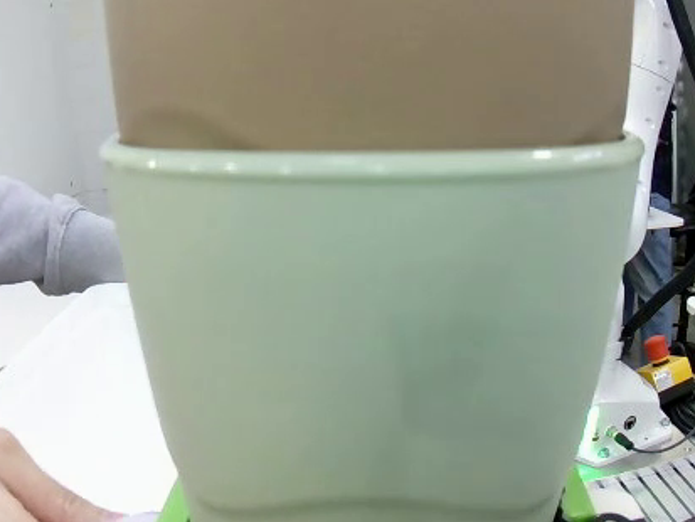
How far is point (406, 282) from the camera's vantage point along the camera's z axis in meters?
0.062

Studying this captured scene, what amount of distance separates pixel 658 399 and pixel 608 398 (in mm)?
108

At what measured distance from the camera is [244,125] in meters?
0.062

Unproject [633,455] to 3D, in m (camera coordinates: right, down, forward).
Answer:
(0.409, 0.273, 0.773)

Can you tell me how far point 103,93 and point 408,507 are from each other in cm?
352.6

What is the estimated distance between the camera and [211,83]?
6.1cm

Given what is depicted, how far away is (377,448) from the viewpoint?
2.79 inches

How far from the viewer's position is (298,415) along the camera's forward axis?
6.9 cm

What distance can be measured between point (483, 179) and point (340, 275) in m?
0.017

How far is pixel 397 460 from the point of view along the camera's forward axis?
0.072m

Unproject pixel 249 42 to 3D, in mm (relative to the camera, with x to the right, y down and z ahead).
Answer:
(-10, -22, 59)

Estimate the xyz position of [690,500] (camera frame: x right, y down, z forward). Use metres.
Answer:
(0.452, 0.309, 0.667)

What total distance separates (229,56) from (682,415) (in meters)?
0.990

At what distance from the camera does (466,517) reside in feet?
0.256

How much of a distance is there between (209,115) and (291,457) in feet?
0.136

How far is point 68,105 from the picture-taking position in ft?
10.201

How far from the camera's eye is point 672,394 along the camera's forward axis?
0.881 m

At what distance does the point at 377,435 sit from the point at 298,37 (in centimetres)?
4.5
